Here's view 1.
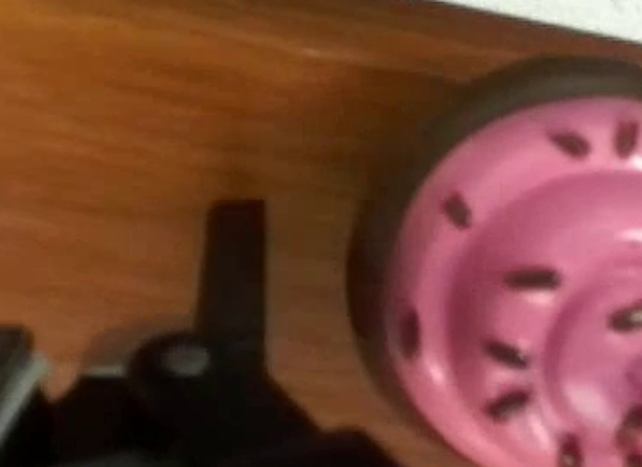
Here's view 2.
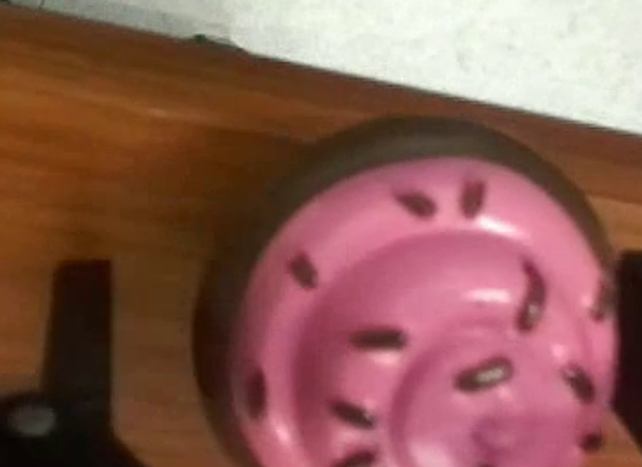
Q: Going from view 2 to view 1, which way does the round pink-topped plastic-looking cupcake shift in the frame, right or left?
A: Right
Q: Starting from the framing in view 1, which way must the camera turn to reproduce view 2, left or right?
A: Right
